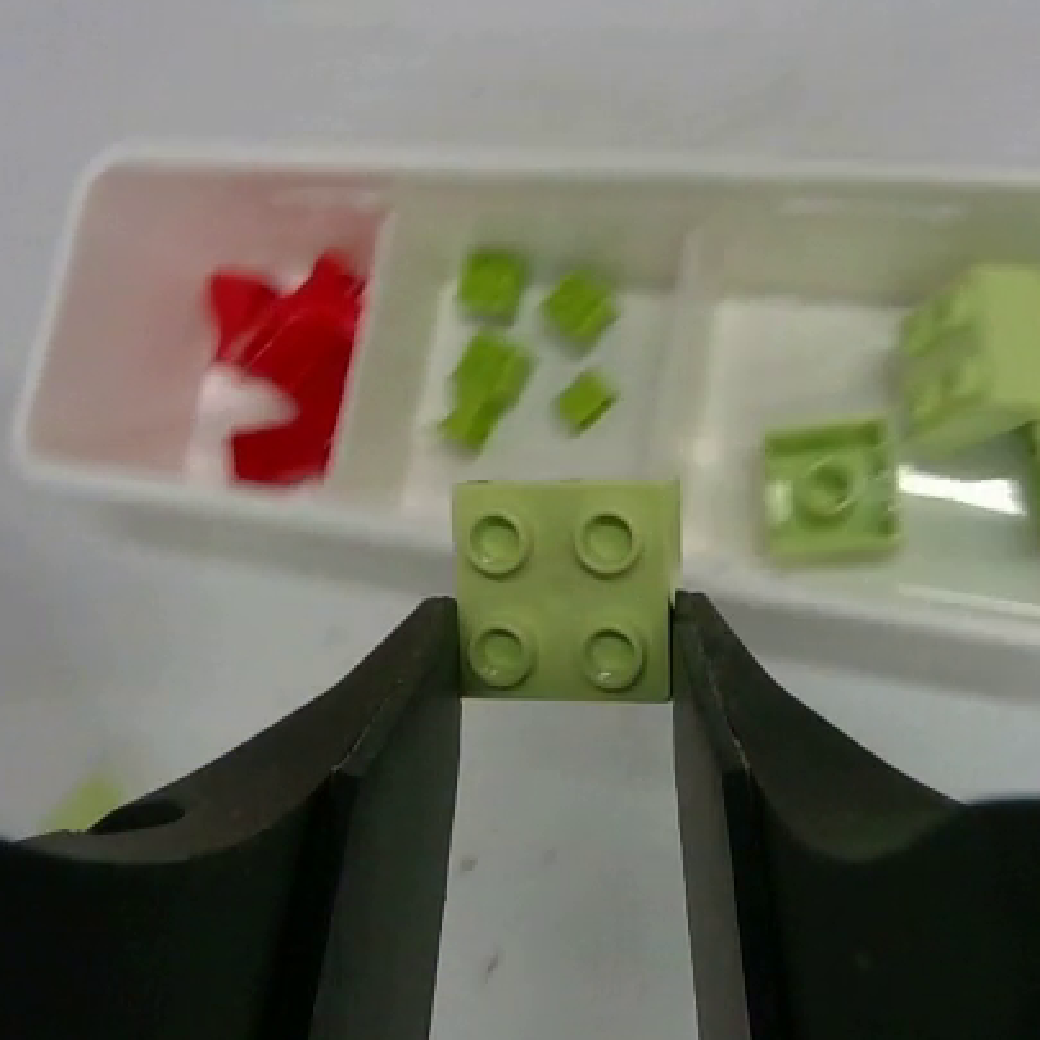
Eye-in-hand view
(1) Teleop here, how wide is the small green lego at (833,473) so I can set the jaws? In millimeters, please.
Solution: Approx. 32 mm
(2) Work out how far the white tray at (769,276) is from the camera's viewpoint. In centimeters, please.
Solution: Approx. 25.6 cm
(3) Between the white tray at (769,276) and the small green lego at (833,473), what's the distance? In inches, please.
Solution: Approx. 2.1 in
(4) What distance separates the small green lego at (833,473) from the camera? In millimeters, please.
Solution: Approx. 249 mm
